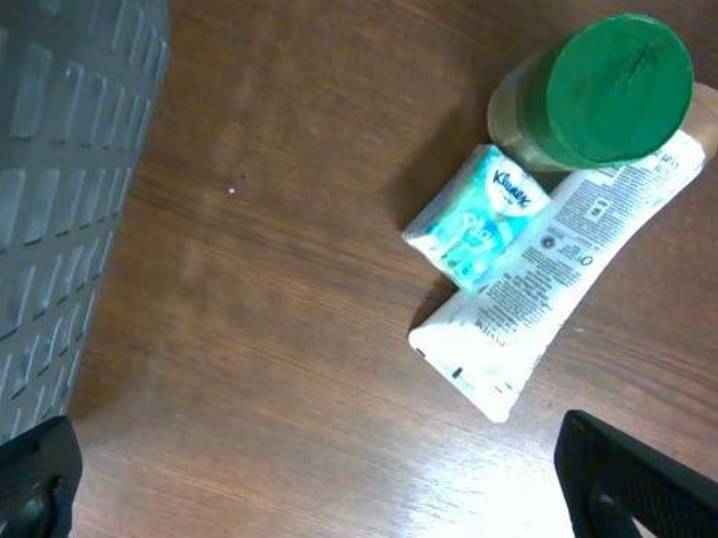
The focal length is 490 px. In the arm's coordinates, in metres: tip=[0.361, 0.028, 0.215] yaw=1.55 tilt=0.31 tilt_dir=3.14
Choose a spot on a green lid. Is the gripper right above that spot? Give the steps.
Green lid: pixel (608, 96)
Spot straight below the gripper: (322, 271)
Gap right in the picture ~ 0.128 m
Gap up in the picture ~ 0.094 m
Picture right, in the arm's axes = (cos(yaw), sin(yaw)) = (cos(1.55), sin(1.55)) = (0.021, 1.000)
Picture up, in the arm's axes = (-sin(yaw), cos(yaw)) = (-1.000, 0.021)
Move = gap right * picture right + gap up * picture up = 0.128 * (0.021, 1.000) + 0.094 * (-1.000, 0.021) = (-0.091, 0.130) m
New position = tip + move = (0.361, 0.028) + (-0.091, 0.130) = (0.270, 0.158) m
Length of the move = sqrt((-0.091)**2 + 0.130**2) = 0.159 m
Lined up (within 0.02 m)? 0.159 >= 0.02, so no
